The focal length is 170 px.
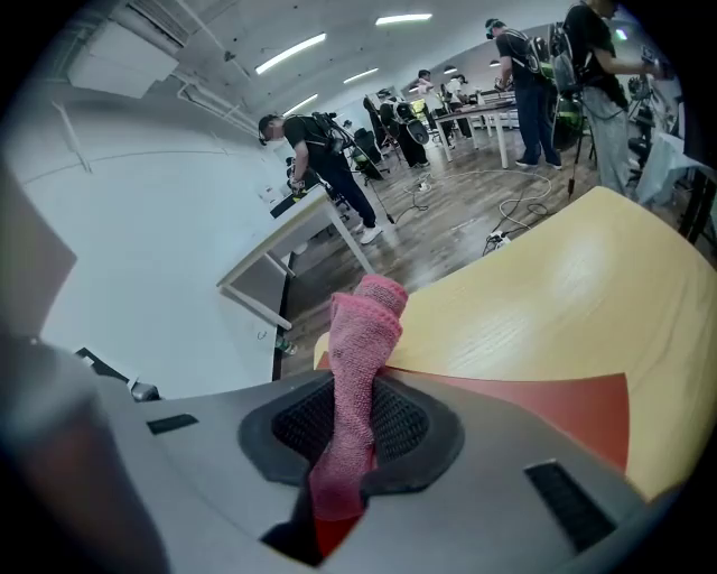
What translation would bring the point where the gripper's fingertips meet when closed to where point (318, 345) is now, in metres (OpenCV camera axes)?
(-0.046, 0.038, 0.120)

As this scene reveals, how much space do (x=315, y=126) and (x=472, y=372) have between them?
1730 mm

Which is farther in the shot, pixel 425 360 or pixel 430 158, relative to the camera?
pixel 430 158

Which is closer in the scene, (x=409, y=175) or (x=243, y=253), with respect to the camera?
(x=243, y=253)

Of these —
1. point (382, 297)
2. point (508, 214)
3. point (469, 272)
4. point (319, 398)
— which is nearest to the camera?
point (319, 398)

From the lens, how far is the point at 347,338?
3.69 inches

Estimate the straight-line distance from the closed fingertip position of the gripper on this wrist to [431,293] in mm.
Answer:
137

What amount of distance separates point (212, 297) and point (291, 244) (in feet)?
3.805

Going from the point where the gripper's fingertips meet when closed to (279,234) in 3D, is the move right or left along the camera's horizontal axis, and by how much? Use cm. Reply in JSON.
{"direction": "left", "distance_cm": 46.3}

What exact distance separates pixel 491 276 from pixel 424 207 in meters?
1.809

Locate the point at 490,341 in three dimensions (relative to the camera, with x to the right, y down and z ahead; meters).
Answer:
(0.124, 0.056, 0.128)

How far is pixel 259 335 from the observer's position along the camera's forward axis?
1.167 metres

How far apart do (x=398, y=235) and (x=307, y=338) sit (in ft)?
4.080

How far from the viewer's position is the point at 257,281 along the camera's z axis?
1512 millimetres

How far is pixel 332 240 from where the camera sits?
230.6 centimetres

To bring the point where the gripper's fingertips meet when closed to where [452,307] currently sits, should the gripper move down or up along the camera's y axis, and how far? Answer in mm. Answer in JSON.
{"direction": "up", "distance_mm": 24}

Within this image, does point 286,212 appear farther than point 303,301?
No

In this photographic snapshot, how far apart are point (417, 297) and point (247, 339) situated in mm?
1290

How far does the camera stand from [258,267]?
164.3 centimetres

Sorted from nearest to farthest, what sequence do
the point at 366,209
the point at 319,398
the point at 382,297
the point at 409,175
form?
the point at 319,398 → the point at 382,297 → the point at 366,209 → the point at 409,175

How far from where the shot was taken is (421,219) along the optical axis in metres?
1.577

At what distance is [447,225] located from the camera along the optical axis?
4.347 feet

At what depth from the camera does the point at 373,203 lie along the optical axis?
7.934 feet

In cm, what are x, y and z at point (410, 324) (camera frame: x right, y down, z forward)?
(6.1, 4.9, 18.3)

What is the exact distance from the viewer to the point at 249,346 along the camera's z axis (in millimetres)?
1048

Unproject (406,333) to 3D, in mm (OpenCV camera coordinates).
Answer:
(55, 58, 179)

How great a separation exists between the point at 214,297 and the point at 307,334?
2.513ft
